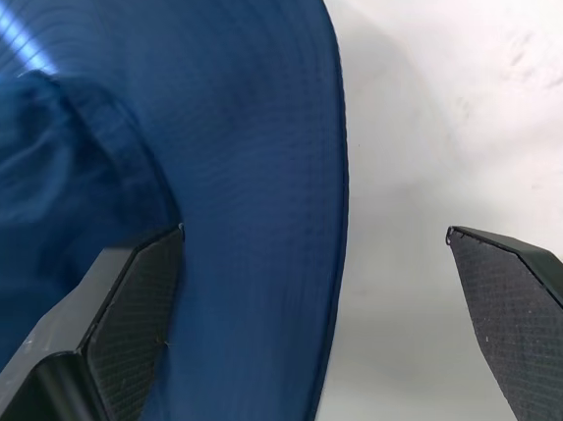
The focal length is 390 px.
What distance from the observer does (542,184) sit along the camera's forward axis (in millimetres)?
144

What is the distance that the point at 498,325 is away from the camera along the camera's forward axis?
0.083 m

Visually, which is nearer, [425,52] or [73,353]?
[73,353]

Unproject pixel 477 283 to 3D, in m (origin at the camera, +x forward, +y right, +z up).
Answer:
(0.092, 0.047, -0.017)

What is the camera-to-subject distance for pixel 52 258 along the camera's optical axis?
16.7 cm

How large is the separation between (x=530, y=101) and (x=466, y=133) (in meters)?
0.024

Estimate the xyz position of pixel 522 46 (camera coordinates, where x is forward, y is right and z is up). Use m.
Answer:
(0.142, 0.089, 0.061)

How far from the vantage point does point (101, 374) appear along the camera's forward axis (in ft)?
0.202

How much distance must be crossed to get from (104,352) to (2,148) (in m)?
0.150

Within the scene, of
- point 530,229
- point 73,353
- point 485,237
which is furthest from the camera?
point 530,229

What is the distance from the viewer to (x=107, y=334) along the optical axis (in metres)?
0.063

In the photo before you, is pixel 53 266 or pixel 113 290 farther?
pixel 53 266

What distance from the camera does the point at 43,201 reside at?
0.167m

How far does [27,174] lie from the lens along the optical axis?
168mm

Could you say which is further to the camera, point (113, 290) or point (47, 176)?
point (47, 176)

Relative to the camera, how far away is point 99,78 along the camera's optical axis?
0.628ft

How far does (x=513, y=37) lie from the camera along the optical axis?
14.3 centimetres

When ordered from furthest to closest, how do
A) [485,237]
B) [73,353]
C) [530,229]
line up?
[530,229]
[485,237]
[73,353]

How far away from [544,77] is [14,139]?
0.220m

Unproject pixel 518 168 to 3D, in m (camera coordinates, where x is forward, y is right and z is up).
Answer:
(0.147, 0.090, 0.016)

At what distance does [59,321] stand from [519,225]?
155mm

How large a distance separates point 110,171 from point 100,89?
4.3cm
